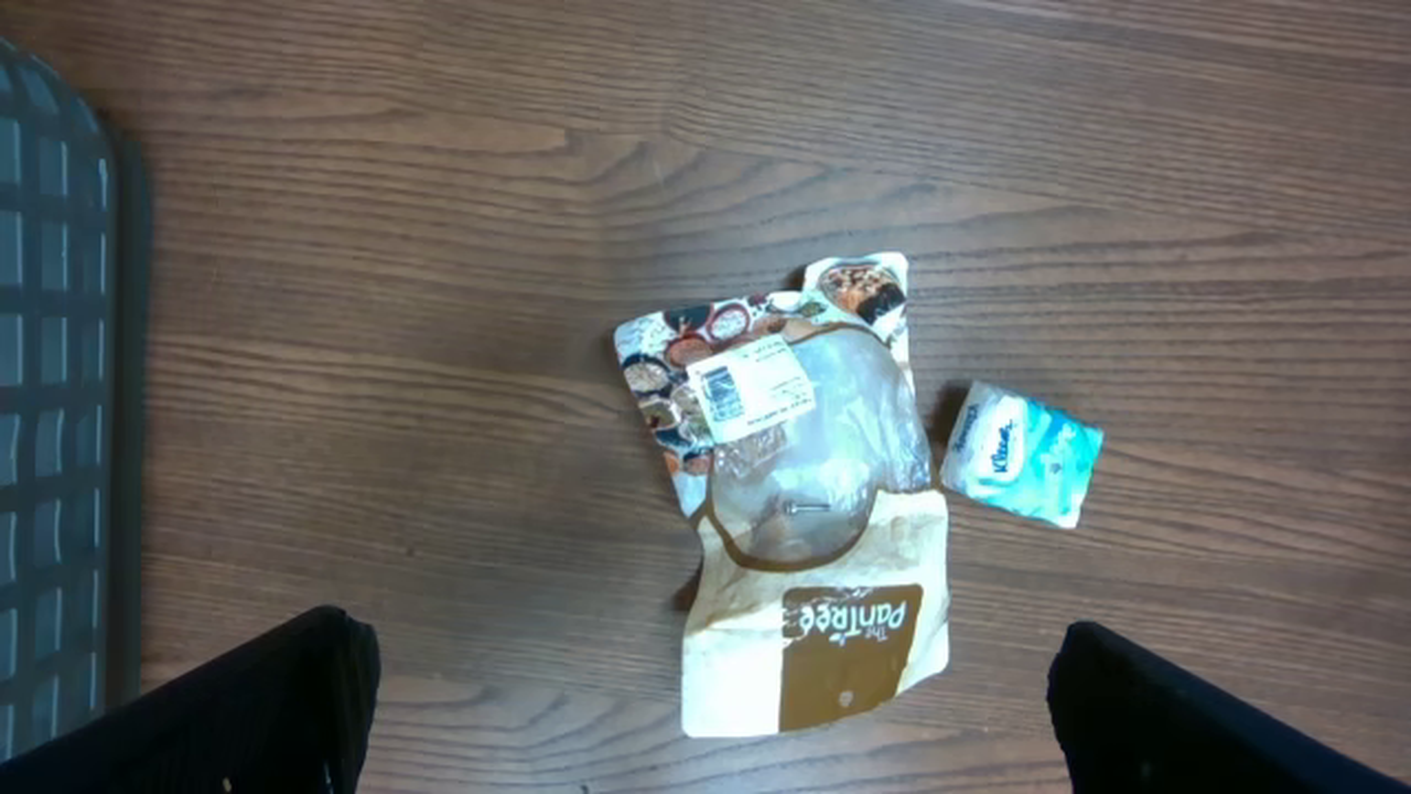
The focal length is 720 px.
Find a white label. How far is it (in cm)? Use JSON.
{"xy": [752, 387], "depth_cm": 31.7}
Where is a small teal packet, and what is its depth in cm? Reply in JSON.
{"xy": [1021, 453], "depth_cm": 33.3}
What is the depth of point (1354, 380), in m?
0.38
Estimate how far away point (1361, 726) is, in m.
0.39
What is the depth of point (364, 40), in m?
0.35
